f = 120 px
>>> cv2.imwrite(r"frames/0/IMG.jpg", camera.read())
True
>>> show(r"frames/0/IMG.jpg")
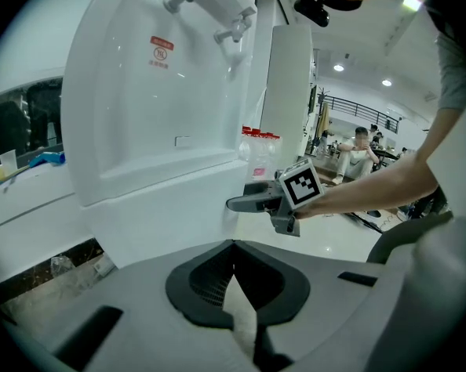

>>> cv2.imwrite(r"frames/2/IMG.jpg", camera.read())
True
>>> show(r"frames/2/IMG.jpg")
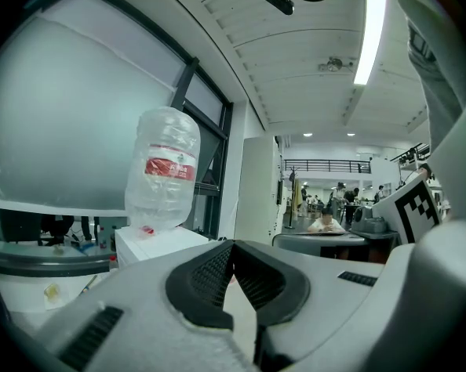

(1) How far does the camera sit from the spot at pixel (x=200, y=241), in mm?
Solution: 441 millimetres.
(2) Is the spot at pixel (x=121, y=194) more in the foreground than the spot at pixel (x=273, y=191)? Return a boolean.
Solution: True
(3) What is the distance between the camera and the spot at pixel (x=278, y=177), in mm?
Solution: 1760 millimetres.
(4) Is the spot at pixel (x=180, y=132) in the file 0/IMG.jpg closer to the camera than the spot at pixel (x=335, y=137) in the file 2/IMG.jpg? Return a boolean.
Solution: True
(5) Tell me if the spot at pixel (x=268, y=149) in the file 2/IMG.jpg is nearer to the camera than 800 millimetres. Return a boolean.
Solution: False
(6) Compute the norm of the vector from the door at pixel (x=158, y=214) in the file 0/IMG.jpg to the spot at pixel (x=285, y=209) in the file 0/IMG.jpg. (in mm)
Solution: 217 millimetres.
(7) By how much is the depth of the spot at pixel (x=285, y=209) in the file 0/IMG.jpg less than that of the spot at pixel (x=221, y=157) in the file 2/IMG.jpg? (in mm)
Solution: 1438 millimetres.
